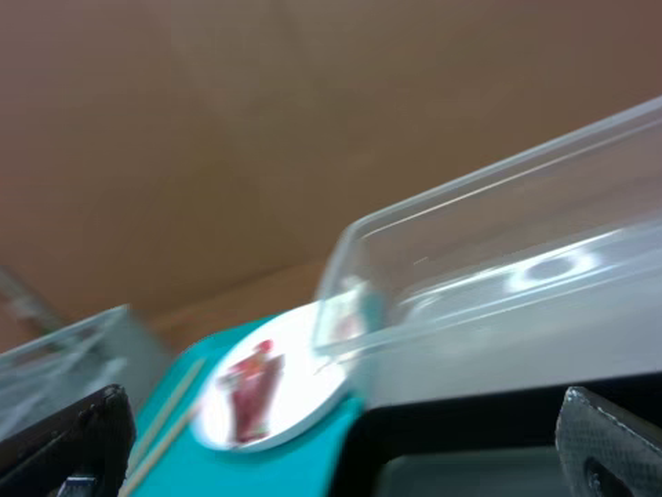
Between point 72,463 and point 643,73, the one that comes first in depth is point 72,463.
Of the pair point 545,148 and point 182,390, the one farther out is point 182,390.
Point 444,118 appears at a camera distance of 550 millimeters.
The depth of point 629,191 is 357 millimeters.
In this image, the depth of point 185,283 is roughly 795 millimeters.
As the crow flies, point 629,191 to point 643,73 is 214 millimeters.
